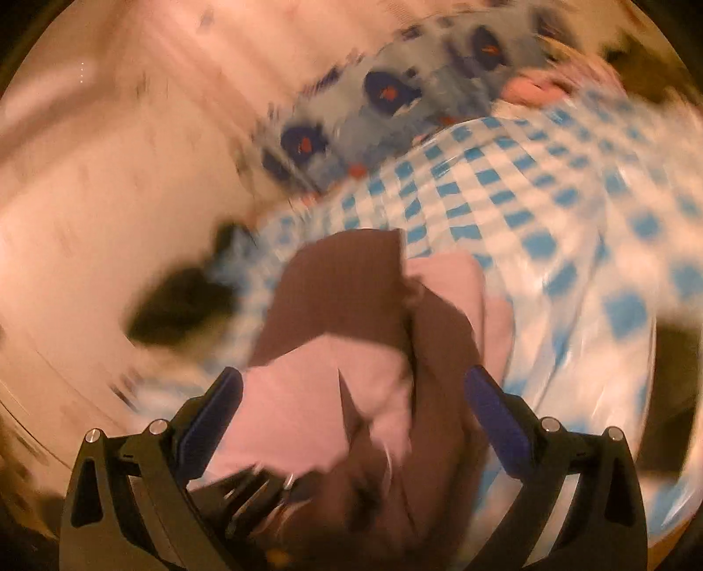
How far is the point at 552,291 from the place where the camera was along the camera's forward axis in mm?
269

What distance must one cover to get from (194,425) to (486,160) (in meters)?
0.78

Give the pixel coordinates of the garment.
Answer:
[351, 286]

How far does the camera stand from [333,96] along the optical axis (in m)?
0.91

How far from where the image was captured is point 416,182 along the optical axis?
29.08 inches

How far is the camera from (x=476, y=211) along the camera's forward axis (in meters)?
0.51

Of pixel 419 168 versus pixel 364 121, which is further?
pixel 364 121

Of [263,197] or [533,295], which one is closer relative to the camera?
[533,295]

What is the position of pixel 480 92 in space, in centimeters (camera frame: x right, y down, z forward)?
(49.0, -76.8, 72.6)

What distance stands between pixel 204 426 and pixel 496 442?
100mm

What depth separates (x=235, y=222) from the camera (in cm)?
105.3

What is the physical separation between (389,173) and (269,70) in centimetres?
73.9

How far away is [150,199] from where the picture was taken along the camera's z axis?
1.03m

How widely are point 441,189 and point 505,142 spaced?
25.6 centimetres

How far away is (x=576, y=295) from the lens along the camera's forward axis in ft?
0.79

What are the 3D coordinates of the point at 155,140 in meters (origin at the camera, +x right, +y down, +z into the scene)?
(-1.143, -0.895, 1.077)

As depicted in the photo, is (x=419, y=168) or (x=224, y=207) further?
(x=224, y=207)

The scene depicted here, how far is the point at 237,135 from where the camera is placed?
1.06 meters
